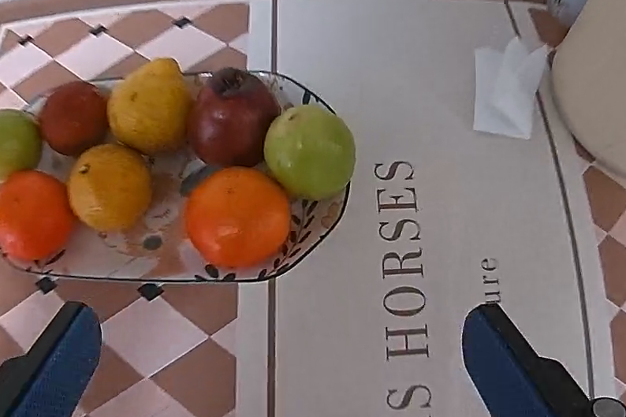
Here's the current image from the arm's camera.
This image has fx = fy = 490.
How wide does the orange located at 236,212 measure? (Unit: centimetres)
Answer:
The orange located at 236,212: about 6.1 centimetres.
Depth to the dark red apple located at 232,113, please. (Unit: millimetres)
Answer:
Its depth is about 299 millimetres.
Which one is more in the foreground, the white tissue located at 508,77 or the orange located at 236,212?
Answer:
The orange is nearer the lens.
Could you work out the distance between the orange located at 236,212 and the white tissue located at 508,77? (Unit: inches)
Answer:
They're about 9.3 inches apart.
